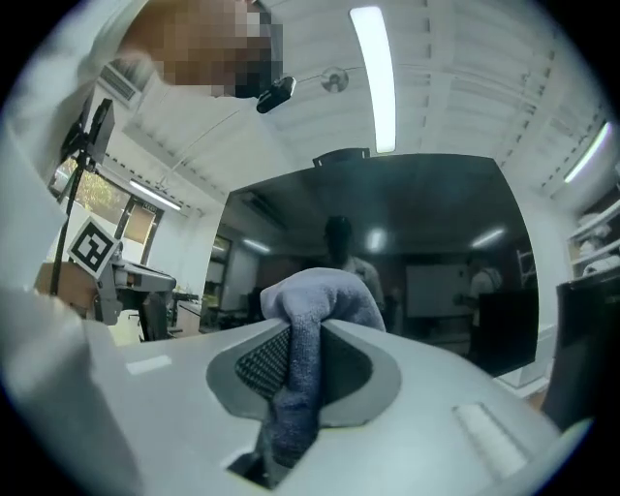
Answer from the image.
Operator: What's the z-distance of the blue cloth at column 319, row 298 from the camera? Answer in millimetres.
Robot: 99
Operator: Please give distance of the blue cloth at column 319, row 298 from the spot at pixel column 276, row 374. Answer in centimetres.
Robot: 5.8
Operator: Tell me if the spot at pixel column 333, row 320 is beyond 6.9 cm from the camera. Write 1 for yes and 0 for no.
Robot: 1
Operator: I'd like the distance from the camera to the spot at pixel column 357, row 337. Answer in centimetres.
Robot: 6.8
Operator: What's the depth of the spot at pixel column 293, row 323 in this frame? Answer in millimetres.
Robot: 91
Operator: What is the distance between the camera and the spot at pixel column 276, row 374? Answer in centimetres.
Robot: 7.5
